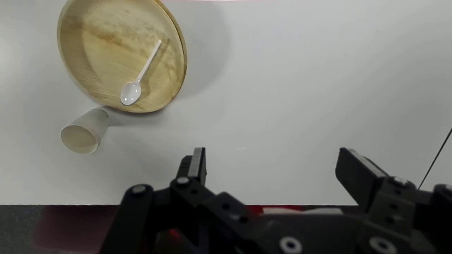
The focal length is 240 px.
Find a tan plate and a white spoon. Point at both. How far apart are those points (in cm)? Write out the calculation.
Tan plate: at (106, 52), depth: about 49.8 cm
White spoon: at (140, 77), depth: about 50.7 cm
Difference in the image plane: about 8.4 cm
Depth difference = 50.7 - 49.8 = 0.9 cm
Total distance = sqrt(difference in the image plane^2 + depth difference^2) = sqrt(8.4^2 + 0.9^2) = 8.4 cm
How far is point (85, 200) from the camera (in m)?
0.762
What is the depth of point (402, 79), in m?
0.538
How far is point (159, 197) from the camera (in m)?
0.112
